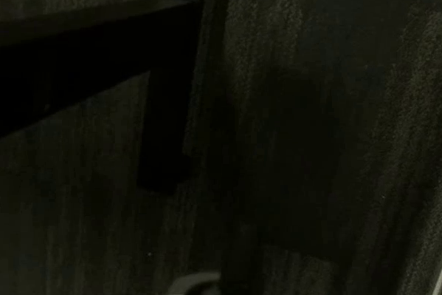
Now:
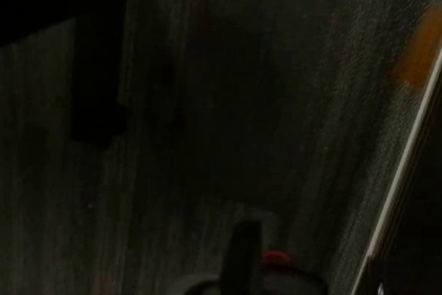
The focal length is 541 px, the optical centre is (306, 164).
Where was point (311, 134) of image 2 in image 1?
[370, 183]
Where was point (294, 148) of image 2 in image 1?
[352, 196]
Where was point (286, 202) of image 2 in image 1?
[344, 251]
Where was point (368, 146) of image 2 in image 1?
[428, 194]
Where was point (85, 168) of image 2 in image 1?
[147, 216]
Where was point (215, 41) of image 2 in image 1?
[278, 93]
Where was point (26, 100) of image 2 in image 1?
[96, 150]
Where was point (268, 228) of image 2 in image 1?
[324, 278]
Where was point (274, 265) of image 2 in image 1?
out of view
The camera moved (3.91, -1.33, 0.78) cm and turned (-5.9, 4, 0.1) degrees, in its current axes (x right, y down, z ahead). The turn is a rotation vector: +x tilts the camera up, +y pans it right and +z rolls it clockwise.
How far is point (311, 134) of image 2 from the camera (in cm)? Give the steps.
Match in image 1: (370, 183)
Lens distortion: small
Corrected for the turn = (370, 183) rotated by (5.9, -4, -0.1) degrees = (332, 127)
Parallax in x = 332 − 311 = 21 px
Pixels from centre = 332 − 306 = 26 px
Depth = (focal length × move right − pixels from centre × move ahead) ÷ parallax = (541 × 3.91 − 26 × 0.78) ÷ 21 = (2115.31 − 20.28) ÷ 21 = 2095.03 ÷ 21 = 99.8 cm
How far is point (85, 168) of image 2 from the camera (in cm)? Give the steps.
Match in image 1: (147, 216)
Lens distortion: small
Corrected for the turn = (147, 216) rotated by (5.9, -4, -0.1) degrees = (106, 161)
Parallax in x = 106 − 85 = 21 px
Pixels from centre = 106 − 306 = -200 px
Depth = (focal length × move right − pixels from centre × move ahead) ÷ parallax = (541 × 3.91 − (-200) × 0.78) ÷ 21 = (2115.31 − (-156)) ÷ 21 = 2271.31 ÷ 21 = 108.2 cm
